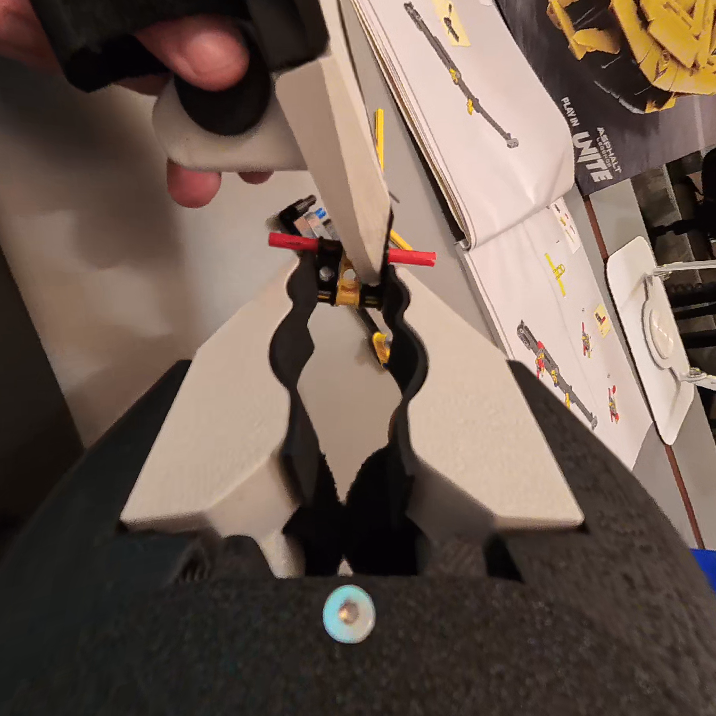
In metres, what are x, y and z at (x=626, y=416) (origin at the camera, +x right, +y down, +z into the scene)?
(0.264, 0.053, 0.431)

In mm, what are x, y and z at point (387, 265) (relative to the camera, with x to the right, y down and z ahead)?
(9, -30, 132)

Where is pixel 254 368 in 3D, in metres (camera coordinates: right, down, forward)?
(-0.022, 0.001, 0.092)

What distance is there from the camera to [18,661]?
5.3cm

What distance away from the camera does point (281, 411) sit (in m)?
0.083

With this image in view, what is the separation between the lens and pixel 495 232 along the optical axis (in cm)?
31.0

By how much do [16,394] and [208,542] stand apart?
0.102 metres

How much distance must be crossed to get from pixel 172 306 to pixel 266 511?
0.422 ft

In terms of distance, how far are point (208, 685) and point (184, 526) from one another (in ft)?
0.074

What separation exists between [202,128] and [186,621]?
114 millimetres

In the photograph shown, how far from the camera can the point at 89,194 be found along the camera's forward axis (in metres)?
0.158

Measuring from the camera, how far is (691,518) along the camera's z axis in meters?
0.513

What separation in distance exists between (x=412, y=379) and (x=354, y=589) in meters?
0.055

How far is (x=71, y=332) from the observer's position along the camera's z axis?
0.499 feet

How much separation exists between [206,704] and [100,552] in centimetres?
2.7

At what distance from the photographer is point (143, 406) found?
84 mm

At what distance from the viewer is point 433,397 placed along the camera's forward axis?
8.6cm

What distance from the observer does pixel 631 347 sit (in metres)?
0.467
